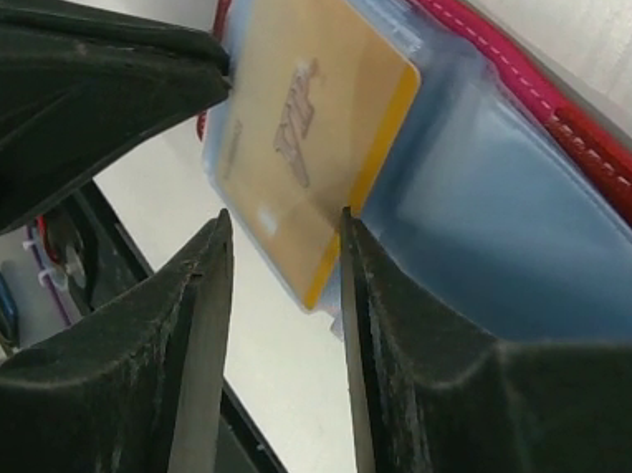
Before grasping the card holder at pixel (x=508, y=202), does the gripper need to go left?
no
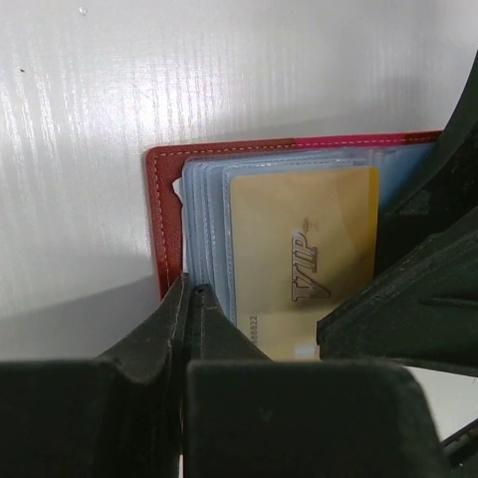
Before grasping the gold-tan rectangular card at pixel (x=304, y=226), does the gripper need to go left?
no
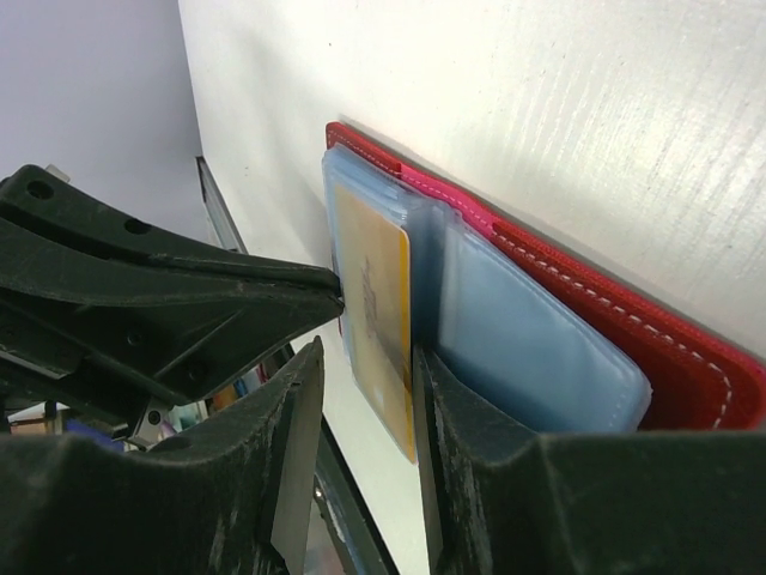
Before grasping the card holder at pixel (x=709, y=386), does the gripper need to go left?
no
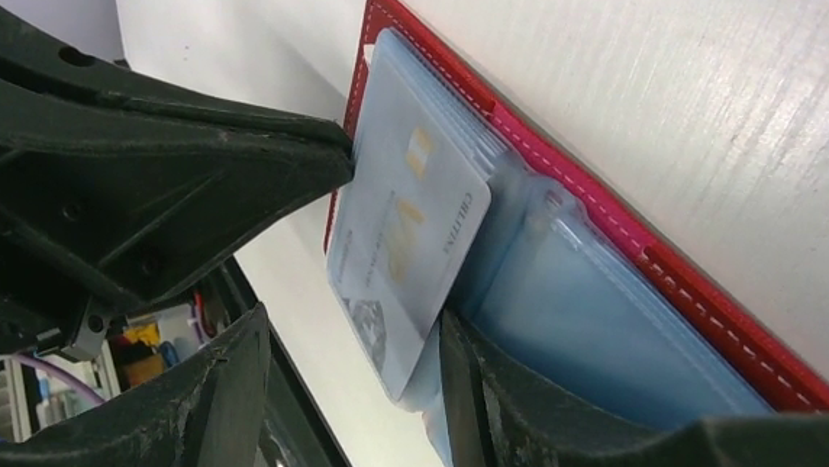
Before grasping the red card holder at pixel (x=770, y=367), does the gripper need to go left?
no
